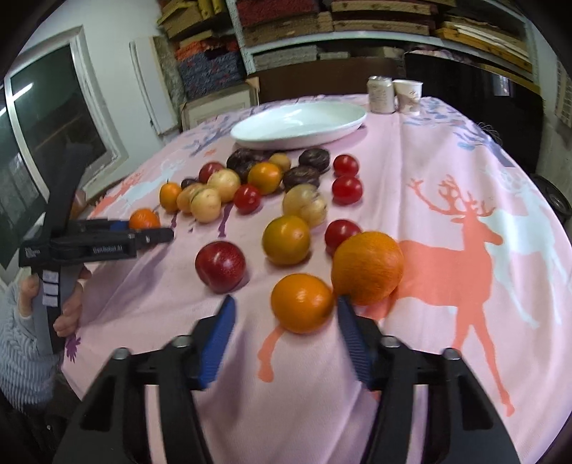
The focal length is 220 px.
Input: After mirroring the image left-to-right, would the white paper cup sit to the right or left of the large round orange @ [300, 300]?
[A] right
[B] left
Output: [B]
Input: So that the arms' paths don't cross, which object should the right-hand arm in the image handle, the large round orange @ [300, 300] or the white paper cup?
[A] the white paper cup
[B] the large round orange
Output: [A]
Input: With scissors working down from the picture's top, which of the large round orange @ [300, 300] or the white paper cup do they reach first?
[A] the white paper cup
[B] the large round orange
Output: [A]
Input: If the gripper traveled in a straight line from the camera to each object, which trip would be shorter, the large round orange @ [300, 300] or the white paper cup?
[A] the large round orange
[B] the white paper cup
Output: [A]
